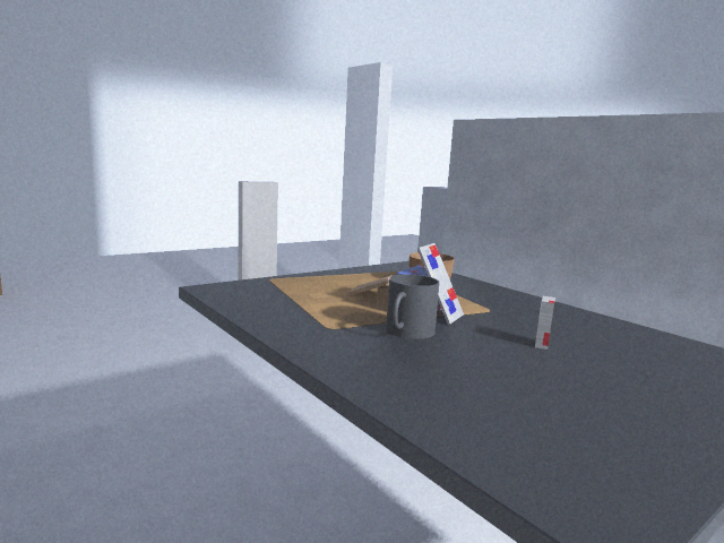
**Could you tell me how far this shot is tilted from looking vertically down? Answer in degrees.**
77 degrees.

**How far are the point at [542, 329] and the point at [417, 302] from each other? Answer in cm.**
22.0 centimeters.

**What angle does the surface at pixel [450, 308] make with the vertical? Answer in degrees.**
28 degrees.

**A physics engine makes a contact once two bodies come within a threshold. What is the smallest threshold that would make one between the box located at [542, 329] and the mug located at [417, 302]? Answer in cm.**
17.6 centimeters.

